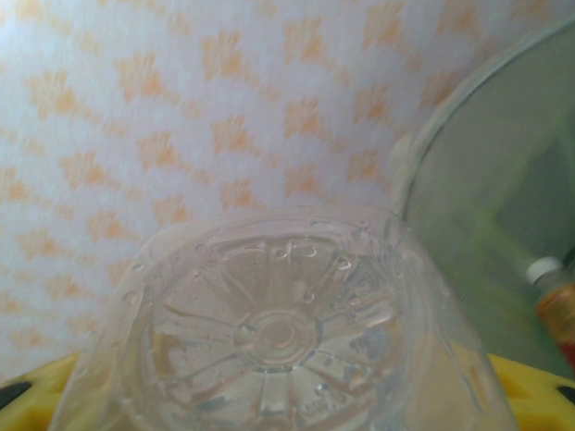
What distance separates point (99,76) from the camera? 38.7 centimetres
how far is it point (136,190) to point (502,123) 42.5 centimetres
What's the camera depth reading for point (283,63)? 41.7 centimetres
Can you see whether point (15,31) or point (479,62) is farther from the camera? point (479,62)
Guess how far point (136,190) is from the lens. 48.3 centimetres
